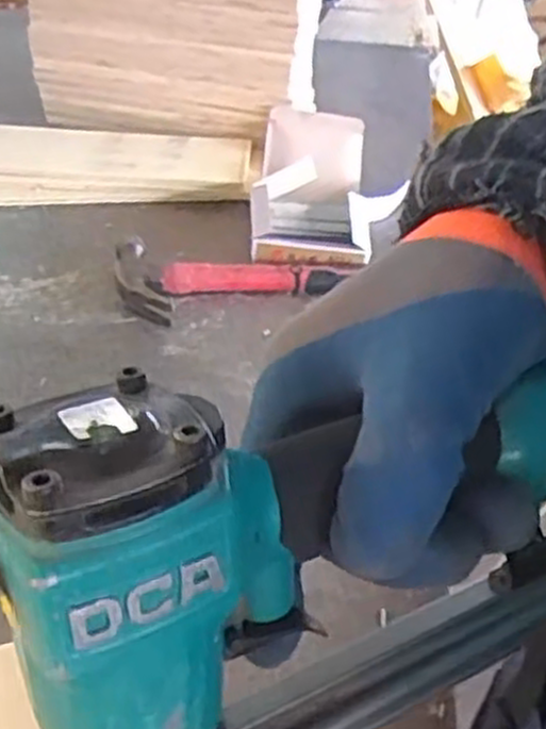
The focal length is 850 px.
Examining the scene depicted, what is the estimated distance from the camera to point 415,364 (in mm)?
239

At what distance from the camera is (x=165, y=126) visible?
1.093 m

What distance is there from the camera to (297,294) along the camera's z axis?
85.9cm

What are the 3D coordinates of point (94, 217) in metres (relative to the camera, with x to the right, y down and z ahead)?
(-0.205, -0.169, 0.964)

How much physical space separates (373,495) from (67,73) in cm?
99.5

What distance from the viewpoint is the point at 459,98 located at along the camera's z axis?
1991 millimetres

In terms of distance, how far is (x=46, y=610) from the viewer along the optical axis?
0.612 feet

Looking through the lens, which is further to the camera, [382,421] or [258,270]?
[258,270]

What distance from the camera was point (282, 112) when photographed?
1.042 meters

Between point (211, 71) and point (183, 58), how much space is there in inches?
1.54

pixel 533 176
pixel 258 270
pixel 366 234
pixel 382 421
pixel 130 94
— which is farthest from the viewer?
pixel 130 94

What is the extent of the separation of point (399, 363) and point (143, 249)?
2.179 ft

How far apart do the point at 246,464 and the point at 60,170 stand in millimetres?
837

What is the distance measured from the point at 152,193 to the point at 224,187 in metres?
0.084

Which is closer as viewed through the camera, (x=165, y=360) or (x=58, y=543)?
(x=58, y=543)

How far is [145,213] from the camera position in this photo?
972 mm

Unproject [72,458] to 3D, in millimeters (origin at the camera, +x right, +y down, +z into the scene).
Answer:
(-46, 21, 193)

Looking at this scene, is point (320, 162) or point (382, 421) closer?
point (382, 421)

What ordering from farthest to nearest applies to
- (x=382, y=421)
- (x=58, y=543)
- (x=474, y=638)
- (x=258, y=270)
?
(x=258, y=270) > (x=474, y=638) > (x=382, y=421) > (x=58, y=543)

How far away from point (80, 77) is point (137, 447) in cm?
99.4

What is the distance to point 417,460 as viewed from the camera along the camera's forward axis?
0.229 meters

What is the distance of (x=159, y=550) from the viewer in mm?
195

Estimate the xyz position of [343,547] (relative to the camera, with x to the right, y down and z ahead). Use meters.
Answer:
(0.019, 0.050, 0.235)
